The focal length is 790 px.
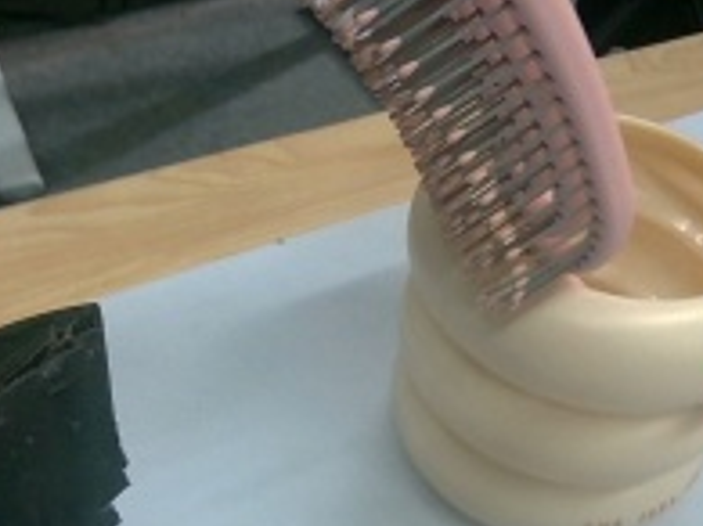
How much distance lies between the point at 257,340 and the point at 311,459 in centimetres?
5.5

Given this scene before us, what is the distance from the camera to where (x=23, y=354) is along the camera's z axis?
0.259ft

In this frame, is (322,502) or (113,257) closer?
(322,502)

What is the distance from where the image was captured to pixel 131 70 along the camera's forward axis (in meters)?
1.65

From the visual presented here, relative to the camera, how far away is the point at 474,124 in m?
0.13

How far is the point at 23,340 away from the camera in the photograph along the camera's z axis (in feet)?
0.27

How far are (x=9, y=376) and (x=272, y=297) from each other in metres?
0.23

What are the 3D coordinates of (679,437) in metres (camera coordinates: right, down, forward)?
(0.083, 0.044, 0.190)

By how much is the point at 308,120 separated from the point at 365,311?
1.27m

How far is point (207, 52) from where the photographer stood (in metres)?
1.71

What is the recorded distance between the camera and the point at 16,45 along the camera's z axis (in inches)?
66.96

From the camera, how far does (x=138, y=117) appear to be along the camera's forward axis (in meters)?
1.53

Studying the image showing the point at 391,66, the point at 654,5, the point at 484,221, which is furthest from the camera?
the point at 654,5

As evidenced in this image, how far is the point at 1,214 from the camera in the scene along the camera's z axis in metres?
0.37

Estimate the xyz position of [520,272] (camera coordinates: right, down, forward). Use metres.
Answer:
(0.035, 0.002, 0.157)

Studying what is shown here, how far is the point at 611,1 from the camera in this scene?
136.8cm

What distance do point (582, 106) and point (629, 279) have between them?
0.13 m

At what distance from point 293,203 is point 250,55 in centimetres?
140.4

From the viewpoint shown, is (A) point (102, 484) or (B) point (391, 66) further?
(B) point (391, 66)

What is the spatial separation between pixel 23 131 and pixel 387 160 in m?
1.25

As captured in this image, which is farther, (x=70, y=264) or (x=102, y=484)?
(x=70, y=264)

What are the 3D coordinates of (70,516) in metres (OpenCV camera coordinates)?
(-0.028, 0.026, 0.081)

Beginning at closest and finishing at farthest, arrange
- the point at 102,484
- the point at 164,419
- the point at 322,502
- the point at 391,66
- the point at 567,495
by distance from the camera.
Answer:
the point at 102,484 < the point at 391,66 < the point at 567,495 < the point at 322,502 < the point at 164,419
